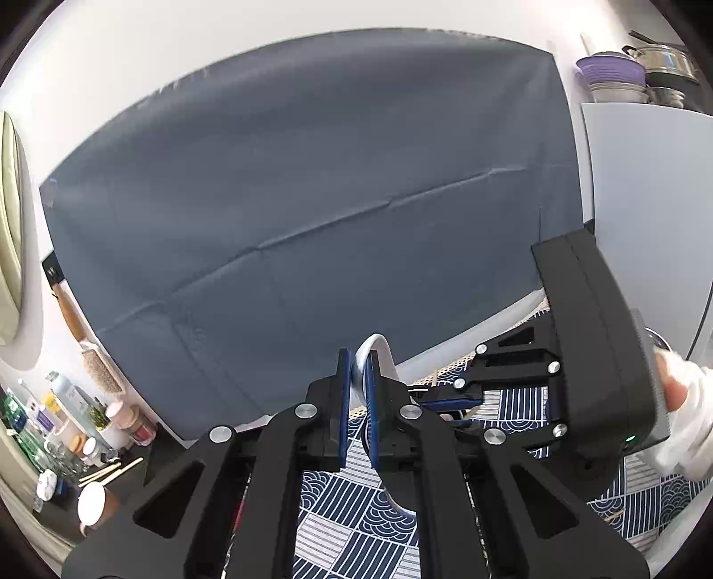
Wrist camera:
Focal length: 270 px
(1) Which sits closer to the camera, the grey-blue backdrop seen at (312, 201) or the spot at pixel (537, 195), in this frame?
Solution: grey-blue backdrop seen at (312, 201)
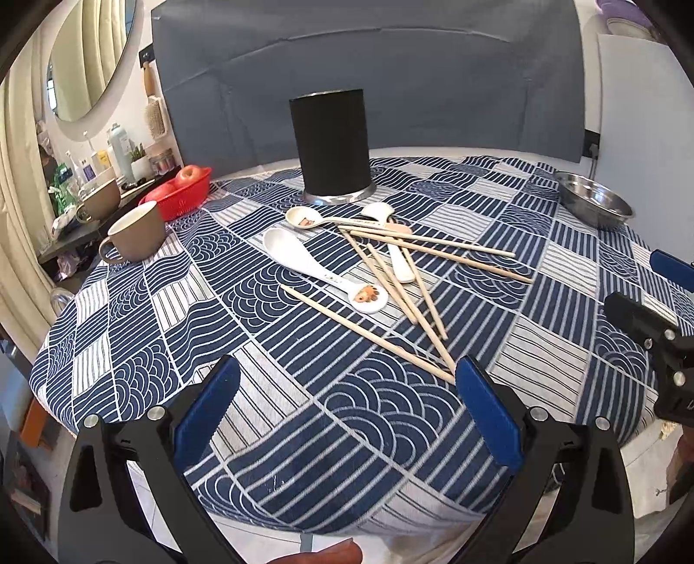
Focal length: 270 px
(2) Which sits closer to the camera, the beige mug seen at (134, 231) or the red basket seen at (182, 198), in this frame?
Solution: beige mug
